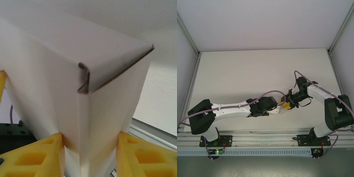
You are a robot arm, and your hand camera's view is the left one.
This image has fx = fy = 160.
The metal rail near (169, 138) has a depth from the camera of twenty-one centimetres.
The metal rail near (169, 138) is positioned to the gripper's right.
